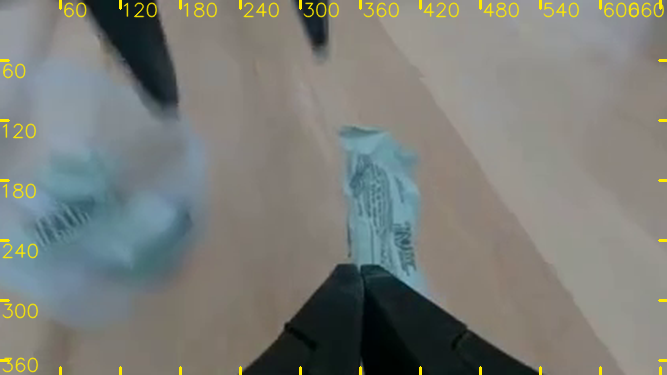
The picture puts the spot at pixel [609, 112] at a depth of 27.9 cm.
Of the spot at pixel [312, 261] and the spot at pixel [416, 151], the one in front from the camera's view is the spot at pixel [312, 261].
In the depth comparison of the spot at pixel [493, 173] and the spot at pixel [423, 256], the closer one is the spot at pixel [423, 256].
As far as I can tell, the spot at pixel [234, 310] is 19.4 cm from the camera.
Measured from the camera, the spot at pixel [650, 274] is 20.0 cm away.
